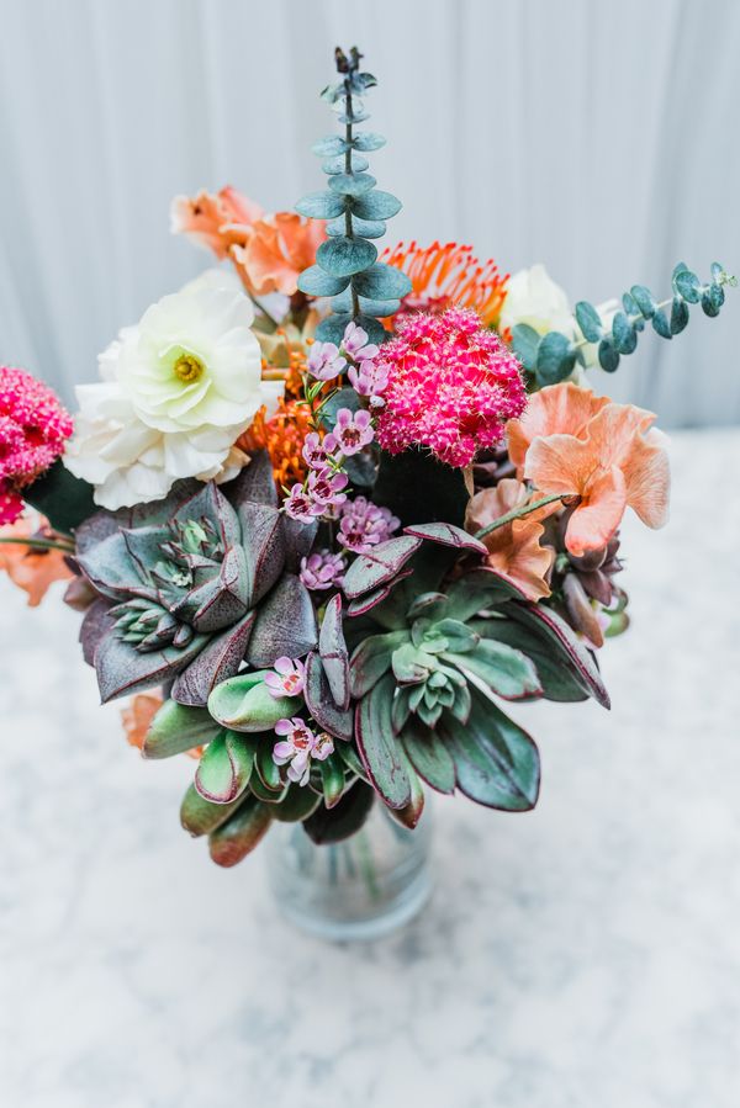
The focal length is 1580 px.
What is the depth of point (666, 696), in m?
1.071
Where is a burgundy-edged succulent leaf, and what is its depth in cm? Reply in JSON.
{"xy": [381, 745], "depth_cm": 69.5}
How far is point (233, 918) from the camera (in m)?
0.938
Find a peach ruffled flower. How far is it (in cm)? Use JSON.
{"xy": [592, 461], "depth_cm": 68.8}
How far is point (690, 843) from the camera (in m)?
0.964
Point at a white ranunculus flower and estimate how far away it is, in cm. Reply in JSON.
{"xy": [173, 396], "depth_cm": 70.4}
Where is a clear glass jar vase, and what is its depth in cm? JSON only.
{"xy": [352, 878], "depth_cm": 91.0}
